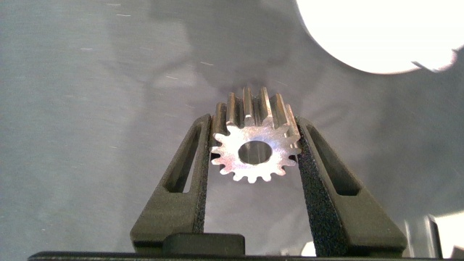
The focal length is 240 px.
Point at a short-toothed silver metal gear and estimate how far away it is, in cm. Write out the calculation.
Position in the image: (255, 133)
Endpoints: (212, 137), (299, 133)
Apparent size = sqrt((299 - 212)**2 + (137 - 133)**2) = 87 px
Actual size ~ 3.7 cm
Depth = focal length * actual size / apparent size = 240 * 3.7 / 87 = 10.2 cm
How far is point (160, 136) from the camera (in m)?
0.173
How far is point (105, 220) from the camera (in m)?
0.213
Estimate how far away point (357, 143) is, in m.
0.197
